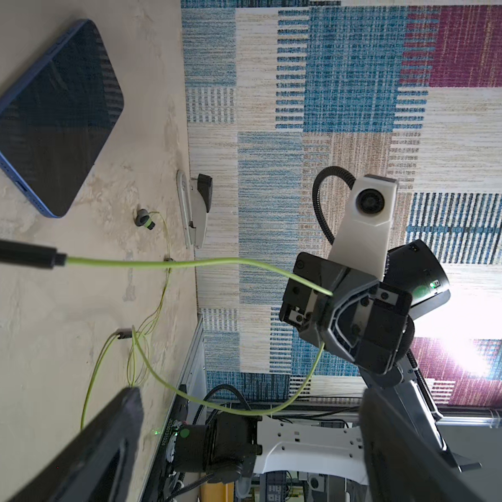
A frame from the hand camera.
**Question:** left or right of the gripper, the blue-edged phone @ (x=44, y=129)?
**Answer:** left

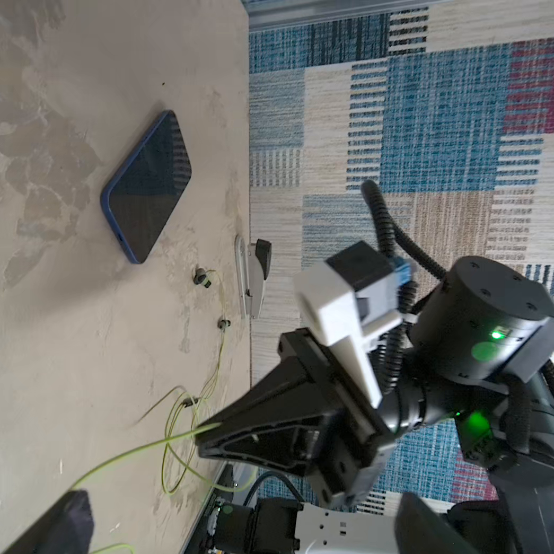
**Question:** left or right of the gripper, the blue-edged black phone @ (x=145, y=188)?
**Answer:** left

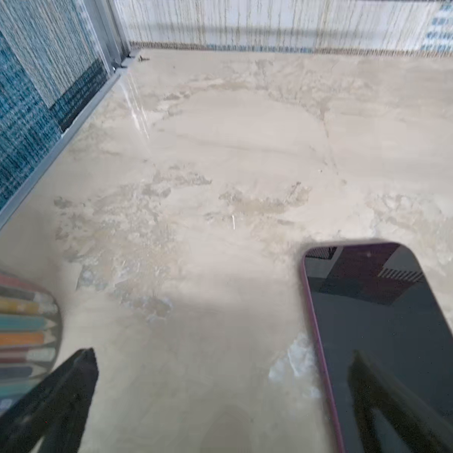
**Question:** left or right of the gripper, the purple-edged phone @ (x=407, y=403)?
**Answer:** right

